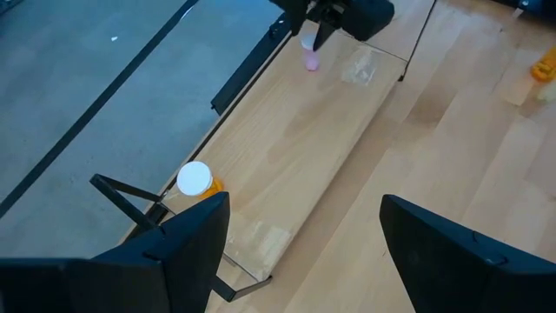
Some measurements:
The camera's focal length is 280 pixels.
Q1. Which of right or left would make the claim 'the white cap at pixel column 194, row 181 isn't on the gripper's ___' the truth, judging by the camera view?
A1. Right.

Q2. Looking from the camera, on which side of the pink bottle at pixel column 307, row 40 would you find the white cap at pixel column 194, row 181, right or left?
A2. Left.

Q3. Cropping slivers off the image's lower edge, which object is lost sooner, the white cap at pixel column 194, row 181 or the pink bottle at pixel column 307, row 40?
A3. The white cap.

